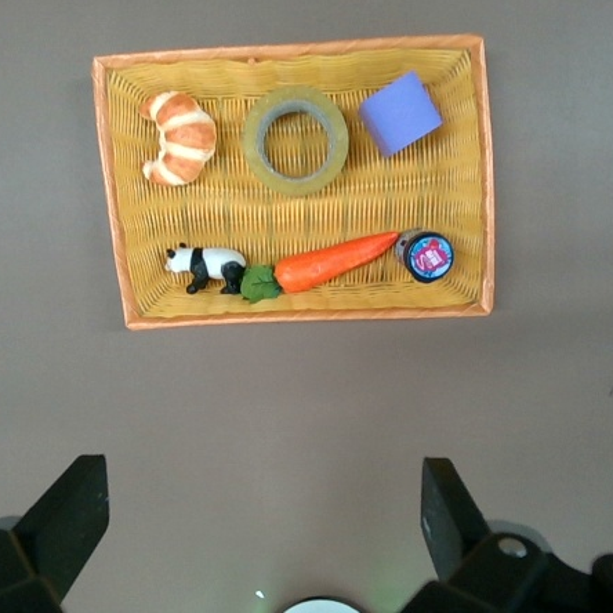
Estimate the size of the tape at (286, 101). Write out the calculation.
True size ≈ 11.2 cm
Opposite edges: (296, 87), (296, 195)
Size in the image = 195 − 87 = 108 px
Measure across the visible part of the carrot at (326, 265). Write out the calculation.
True size ≈ 12.8 cm
Opposite edges: (277, 279), (387, 249)
Size in the image = √((387 − 277)² + (279 − 249)²) = 114 px
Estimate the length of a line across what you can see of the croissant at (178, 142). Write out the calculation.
True size ≈ 9.7 cm
Opposite edges: (176, 91), (181, 183)
Size in the image = √((181 − 176)² + (183 − 91)²) = 92 px
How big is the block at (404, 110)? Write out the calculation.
True size ≈ 6.6 cm
Opposite edges: (370, 131), (428, 97)
Size in the image = √((428 − 370)² + (131 − 97)²) = 67 px
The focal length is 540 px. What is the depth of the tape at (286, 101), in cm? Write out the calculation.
Depth = focal length × true size ÷ size in the image = 540 × 11.2 ÷ 108 = 56.0 cm
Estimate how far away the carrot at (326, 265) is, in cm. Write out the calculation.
Depth = focal length × true size ÷ size in the image = 540 × 12.8 ÷ 114 = 60.6 cm
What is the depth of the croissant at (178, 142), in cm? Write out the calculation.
Depth = focal length × true size ÷ size in the image = 540 × 9.7 ÷ 92 = 56.9 cm
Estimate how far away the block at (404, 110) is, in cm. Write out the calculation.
Depth = focal length × true size ÷ size in the image = 540 × 6.6 ÷ 67 = 53.2 cm
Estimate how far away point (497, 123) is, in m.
0.599
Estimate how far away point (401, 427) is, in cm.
65.4
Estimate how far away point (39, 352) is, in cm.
65.3
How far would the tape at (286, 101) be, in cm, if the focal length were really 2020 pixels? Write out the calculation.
Depth = focal length × true size ÷ size in the image = 2020 × 11.2 ÷ 108 = 209.5 cm
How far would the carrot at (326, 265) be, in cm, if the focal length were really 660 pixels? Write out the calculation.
Depth = focal length × true size ÷ size in the image = 660 × 12.8 ÷ 114 = 74.1 cm
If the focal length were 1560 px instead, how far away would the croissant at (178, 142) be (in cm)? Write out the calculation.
Depth = focal length × true size ÷ size in the image = 1560 × 9.7 ÷ 92 = 164.5 cm
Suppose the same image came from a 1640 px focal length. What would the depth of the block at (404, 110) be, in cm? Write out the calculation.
Depth = focal length × true size ÷ size in the image = 1640 × 6.6 ÷ 67 = 161.6 cm
